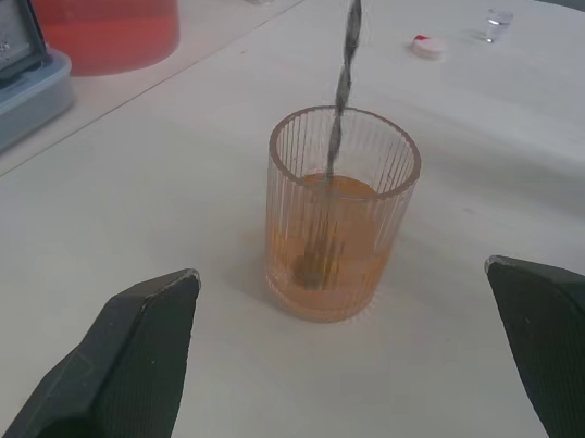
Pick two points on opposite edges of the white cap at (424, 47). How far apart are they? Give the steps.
True size ≈ 3.6 cm
Edges: (412, 45), (445, 51)
Apparent size = √((445 - 412)² + (51 - 45)²) = 34 px
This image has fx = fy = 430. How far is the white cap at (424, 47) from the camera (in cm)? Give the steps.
Distance from the camera = focal length · true size / apparent size = 430 · 3.6 / 34 = 45.5 cm
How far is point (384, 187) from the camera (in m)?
0.218
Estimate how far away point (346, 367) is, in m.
0.224
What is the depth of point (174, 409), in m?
0.082
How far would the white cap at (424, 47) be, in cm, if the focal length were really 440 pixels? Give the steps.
Distance from the camera = focal length · true size / apparent size = 440 · 3.6 / 34 = 46.6 cm
